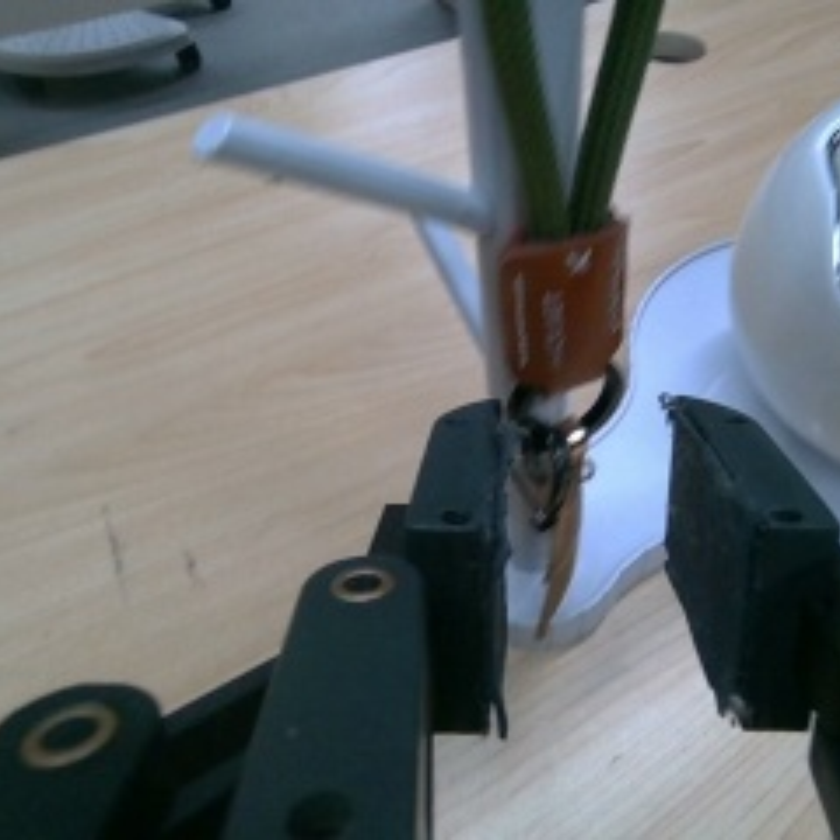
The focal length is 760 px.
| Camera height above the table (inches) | 8.6 |
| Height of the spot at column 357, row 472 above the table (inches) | 0.0 |
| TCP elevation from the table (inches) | 5.0 |
